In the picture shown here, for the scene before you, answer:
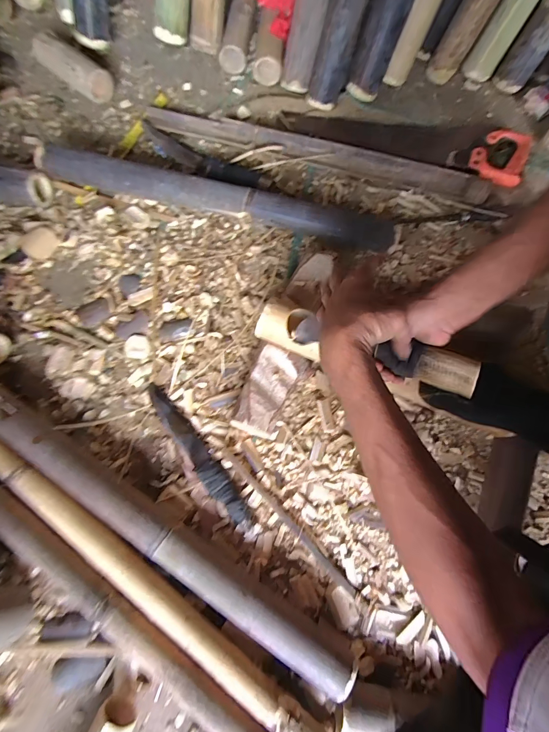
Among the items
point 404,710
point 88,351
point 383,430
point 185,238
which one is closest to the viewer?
point 383,430

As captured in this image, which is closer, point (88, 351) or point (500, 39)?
point (88, 351)

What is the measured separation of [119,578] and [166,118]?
800 mm

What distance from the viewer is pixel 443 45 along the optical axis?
65.7cm

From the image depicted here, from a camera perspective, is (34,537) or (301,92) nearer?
(34,537)

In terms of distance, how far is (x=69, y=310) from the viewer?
1.899ft

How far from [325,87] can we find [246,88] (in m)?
0.160

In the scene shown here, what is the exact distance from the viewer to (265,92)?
0.687m

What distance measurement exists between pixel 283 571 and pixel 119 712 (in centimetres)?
26.6

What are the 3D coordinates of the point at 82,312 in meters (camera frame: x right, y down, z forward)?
(-0.334, -0.092, 0.578)

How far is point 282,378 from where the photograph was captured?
20.96 inches

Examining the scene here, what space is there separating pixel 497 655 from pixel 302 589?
350mm

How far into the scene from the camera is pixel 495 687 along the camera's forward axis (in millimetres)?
187

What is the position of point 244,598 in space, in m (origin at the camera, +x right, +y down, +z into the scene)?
(-0.040, 0.313, 0.448)

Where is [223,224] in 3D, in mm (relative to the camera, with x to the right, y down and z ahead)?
(-96, -269, 634)

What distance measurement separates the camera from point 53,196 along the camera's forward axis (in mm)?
613

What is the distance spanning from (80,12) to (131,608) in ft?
3.408

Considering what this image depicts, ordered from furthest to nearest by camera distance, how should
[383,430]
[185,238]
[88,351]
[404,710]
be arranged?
[185,238] > [88,351] > [404,710] > [383,430]

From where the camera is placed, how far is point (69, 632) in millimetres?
464

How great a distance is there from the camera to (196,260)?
0.606 meters

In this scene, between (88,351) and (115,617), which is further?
(88,351)

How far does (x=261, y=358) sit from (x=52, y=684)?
54.2cm

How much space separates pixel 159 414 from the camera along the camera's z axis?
537 mm
